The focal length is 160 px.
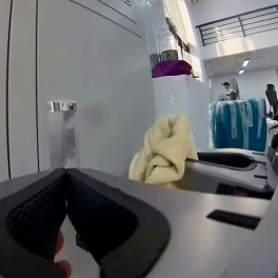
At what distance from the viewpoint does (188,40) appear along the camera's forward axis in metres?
4.786

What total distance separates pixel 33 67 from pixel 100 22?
152 mm

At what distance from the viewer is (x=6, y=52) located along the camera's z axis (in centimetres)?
9.3

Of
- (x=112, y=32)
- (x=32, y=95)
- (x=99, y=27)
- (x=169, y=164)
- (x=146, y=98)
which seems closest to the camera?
(x=32, y=95)

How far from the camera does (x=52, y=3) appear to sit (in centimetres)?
12.6

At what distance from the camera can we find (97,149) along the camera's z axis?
224 mm

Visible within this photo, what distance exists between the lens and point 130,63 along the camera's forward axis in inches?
11.27

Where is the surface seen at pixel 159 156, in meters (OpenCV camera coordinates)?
(0.020, 0.017, 0.173)

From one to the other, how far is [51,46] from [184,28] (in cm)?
593.3

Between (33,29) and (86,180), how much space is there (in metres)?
0.156

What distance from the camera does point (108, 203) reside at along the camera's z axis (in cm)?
8.2

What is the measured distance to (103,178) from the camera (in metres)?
0.104

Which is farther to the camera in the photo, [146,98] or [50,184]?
[146,98]

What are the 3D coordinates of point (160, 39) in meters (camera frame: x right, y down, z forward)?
(0.114, -0.377, 0.589)

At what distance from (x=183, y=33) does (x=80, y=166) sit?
223.33 inches

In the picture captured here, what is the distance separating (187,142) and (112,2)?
27.1 centimetres

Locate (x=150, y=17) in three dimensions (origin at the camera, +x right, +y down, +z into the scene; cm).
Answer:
(8.2, -44.2, 52.4)

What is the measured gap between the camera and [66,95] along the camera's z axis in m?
0.165

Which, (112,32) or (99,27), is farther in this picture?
(112,32)

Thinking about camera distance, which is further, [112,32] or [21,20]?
[112,32]

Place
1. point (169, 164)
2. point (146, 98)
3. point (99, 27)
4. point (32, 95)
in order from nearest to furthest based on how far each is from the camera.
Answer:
point (32, 95)
point (169, 164)
point (99, 27)
point (146, 98)

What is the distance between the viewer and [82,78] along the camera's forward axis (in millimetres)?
184

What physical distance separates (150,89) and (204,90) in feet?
0.962
